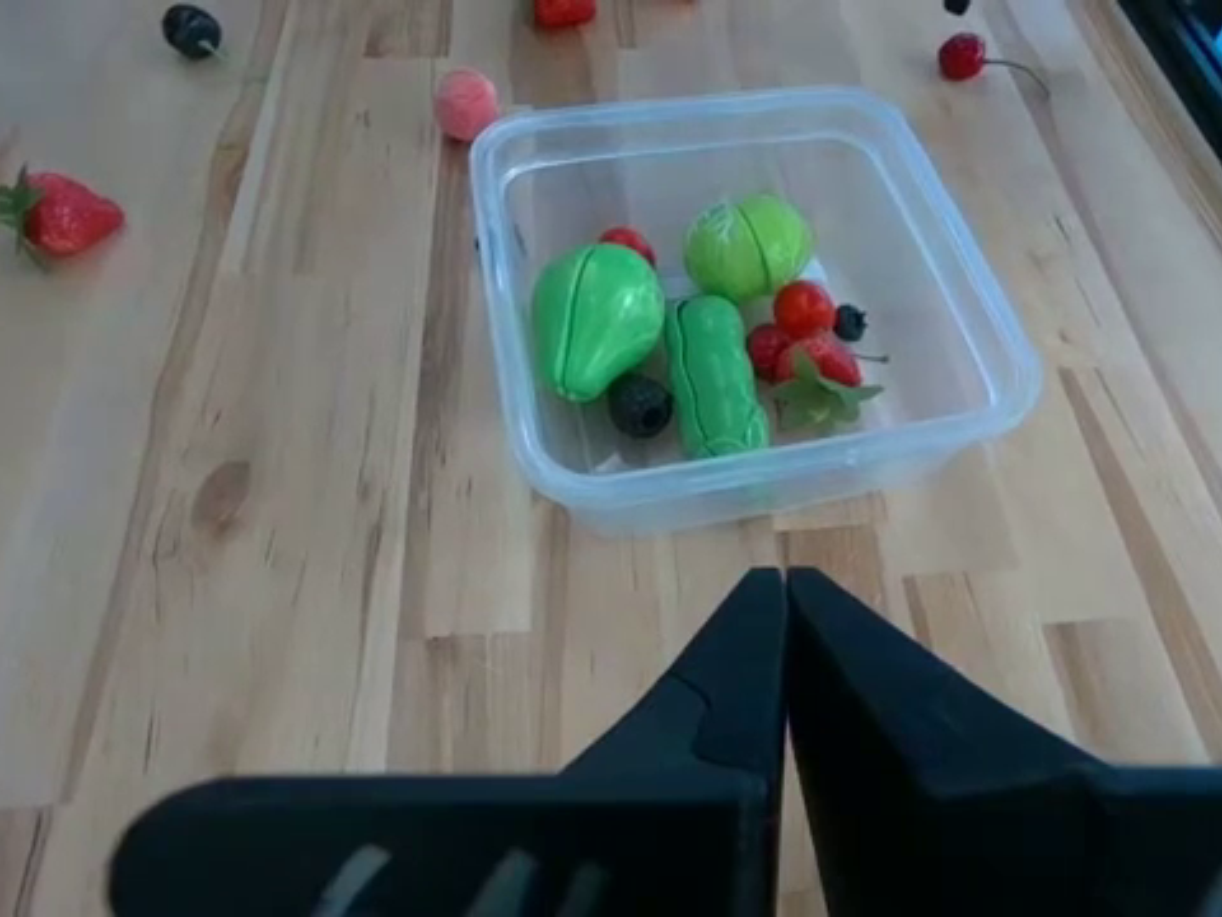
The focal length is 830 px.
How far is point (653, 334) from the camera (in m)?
0.31
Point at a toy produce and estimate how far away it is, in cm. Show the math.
Position in the image: (599, 296)
Edges: (598, 245), (598, 396)
Size in pixels = 396 - 245 = 151 px
Physical size ≈ 5.6 cm
Distance from the camera = focal length * physical size / size in pixels = 830 * 5.6 / 151 = 30.8 cm
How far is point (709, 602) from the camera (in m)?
0.29
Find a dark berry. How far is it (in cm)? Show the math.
Position in the image: (637, 398)
Edges: (609, 405), (673, 405)
Size in pixels = 673 - 609 = 64 px
Physical size ≈ 2.5 cm
Distance from the camera = focal length * physical size / size in pixels = 830 * 2.5 / 64 = 32.4 cm
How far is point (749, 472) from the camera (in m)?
0.25
